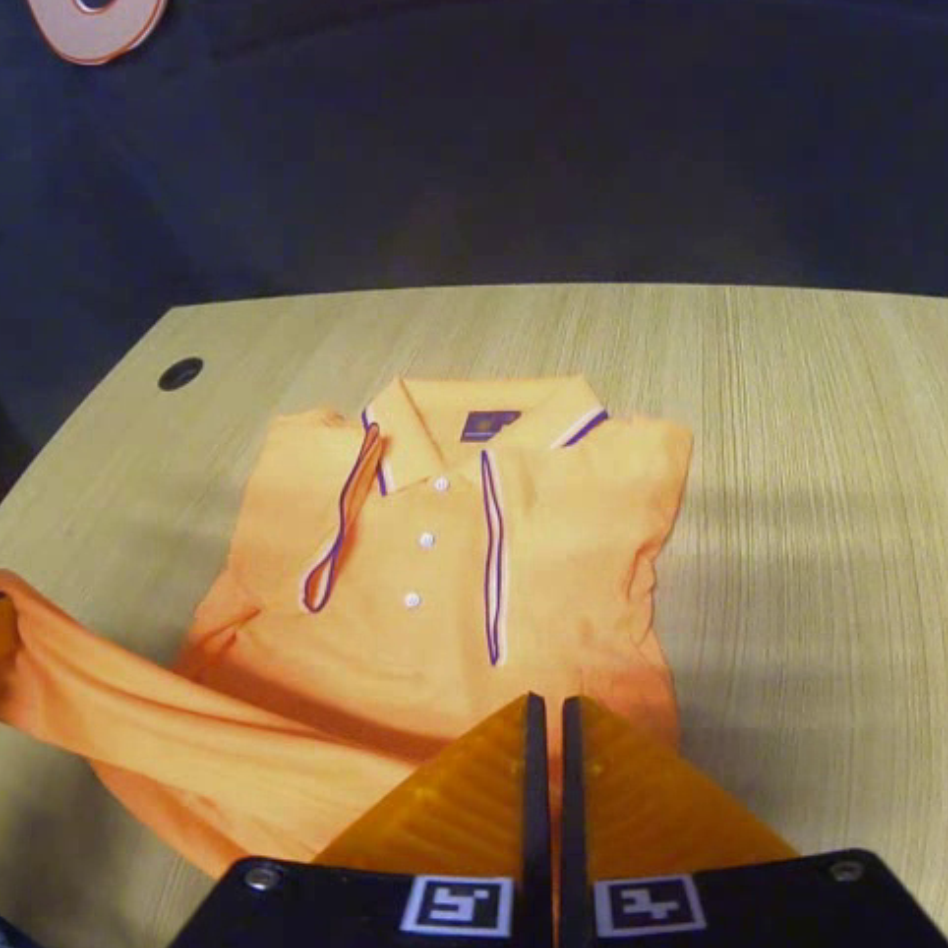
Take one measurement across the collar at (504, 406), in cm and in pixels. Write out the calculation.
Actual size ~ 14.3 cm
Opposite edges: (389, 436), (587, 385)
Apparent size = sqrt((587 - 389)**2 + (436 - 385)**2) = 204 px
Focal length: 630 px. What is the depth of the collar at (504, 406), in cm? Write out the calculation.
Depth = focal length * actual size / apparent size = 630 * 14.3 / 204 = 44.2 cm
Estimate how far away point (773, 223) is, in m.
0.464
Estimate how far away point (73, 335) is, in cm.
59.2
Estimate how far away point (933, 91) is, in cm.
30.9
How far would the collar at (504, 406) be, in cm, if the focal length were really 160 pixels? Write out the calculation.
Depth = focal length * actual size / apparent size = 160 * 14.3 / 204 = 11.2 cm
